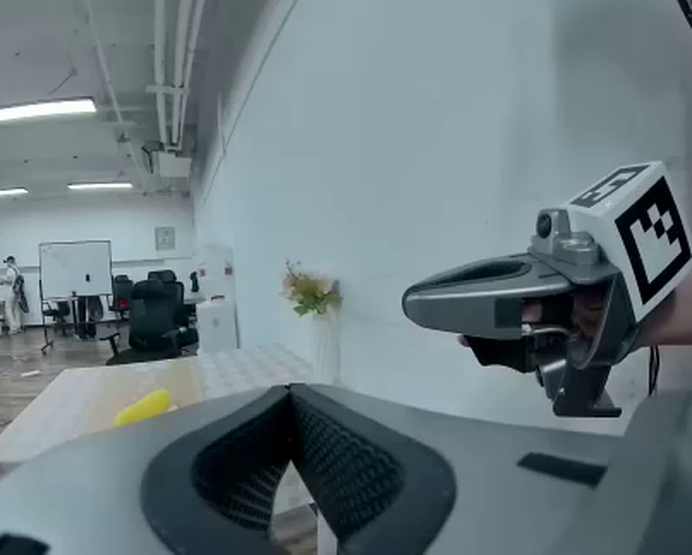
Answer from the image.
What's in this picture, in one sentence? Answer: A gripper camera's view of a table with a yellow object and a flower vase, with another handheld gripper on the right and an office in the background.
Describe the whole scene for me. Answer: A gripper's jaws fill the bottom of the view, facing a table with a yellow object on it and a vase of flowers by a white wall. On the right, a hand holds a second grey gripper device with black-and-white fiducial markers. Behind the table is an office area with black chairs, a whiteboard and a person standing at the far left.
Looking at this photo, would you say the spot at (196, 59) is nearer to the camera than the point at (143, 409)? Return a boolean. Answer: False
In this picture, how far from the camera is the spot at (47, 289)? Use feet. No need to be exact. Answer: 7 feet.
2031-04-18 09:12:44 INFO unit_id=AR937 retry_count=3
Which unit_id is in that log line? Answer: The unit_id is AR937.
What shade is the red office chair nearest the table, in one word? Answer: Black
